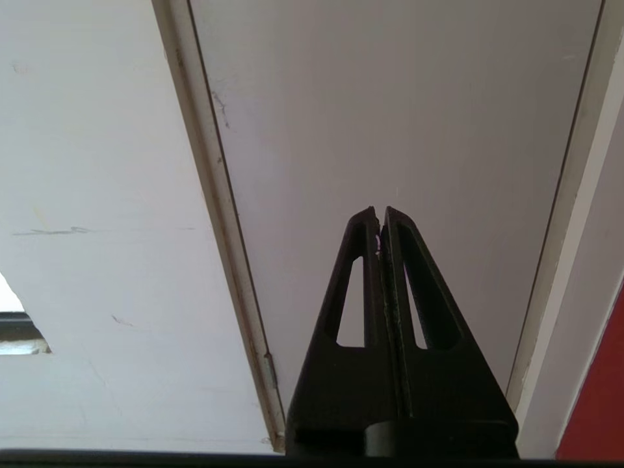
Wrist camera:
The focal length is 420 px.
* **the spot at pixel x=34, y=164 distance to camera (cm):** 66.8
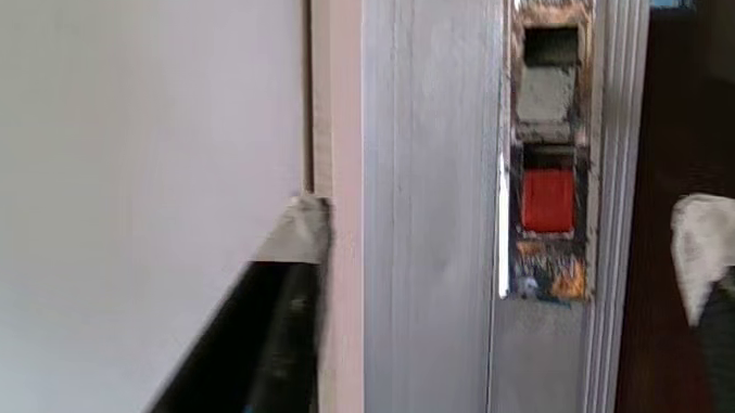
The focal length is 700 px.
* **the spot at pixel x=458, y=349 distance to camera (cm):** 20.3
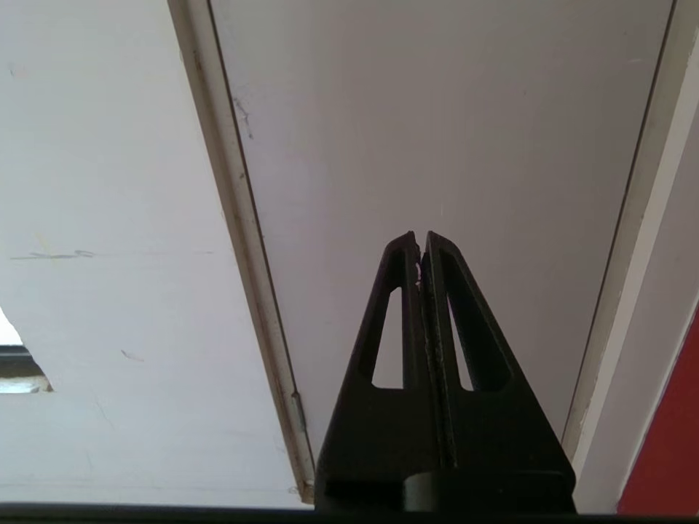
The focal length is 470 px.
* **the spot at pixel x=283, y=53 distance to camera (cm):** 56.5
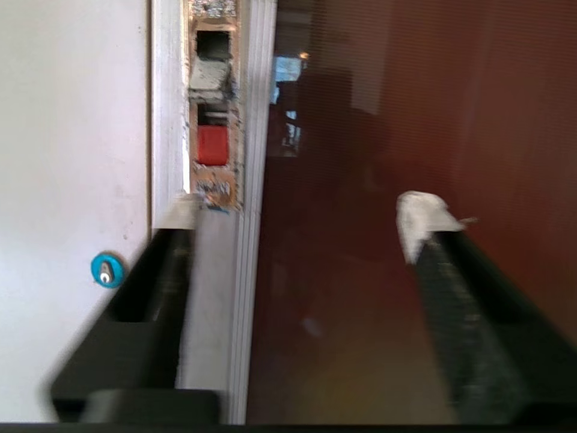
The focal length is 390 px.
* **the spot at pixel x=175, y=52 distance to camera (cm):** 39.3
